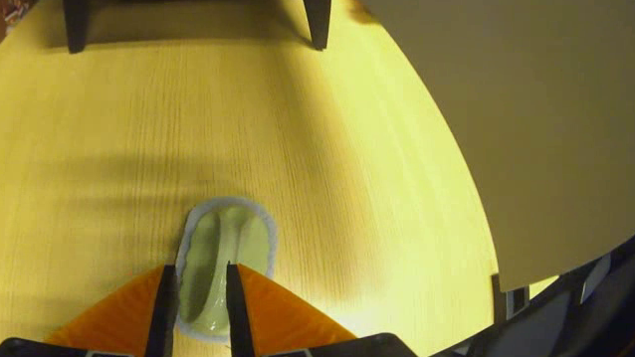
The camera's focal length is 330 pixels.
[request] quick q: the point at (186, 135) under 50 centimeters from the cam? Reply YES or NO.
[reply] YES
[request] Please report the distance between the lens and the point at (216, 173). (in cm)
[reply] 20.4 centimeters
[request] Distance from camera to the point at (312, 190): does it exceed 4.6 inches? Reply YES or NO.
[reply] YES
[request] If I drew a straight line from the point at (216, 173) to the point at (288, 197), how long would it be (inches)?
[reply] 2.0 inches
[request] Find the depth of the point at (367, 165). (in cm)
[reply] 24.7 centimeters
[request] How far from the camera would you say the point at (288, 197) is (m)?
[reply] 0.214 meters
